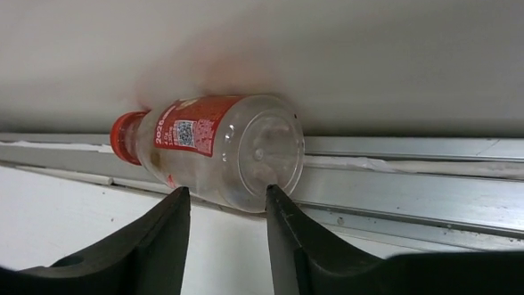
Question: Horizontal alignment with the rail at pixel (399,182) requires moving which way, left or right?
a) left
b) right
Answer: b

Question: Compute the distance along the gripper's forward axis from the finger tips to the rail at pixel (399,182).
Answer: 9 mm

